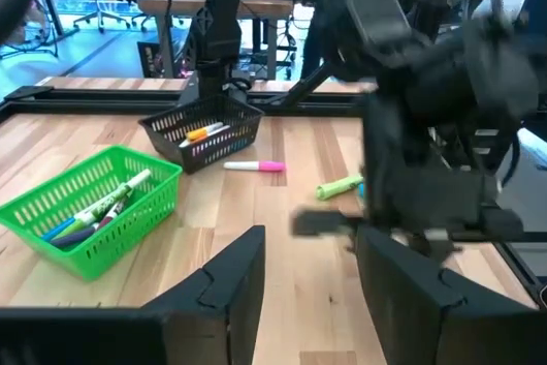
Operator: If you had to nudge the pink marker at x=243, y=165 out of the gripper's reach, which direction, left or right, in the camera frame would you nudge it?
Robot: left
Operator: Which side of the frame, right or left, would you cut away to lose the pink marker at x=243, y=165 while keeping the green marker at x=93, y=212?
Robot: right
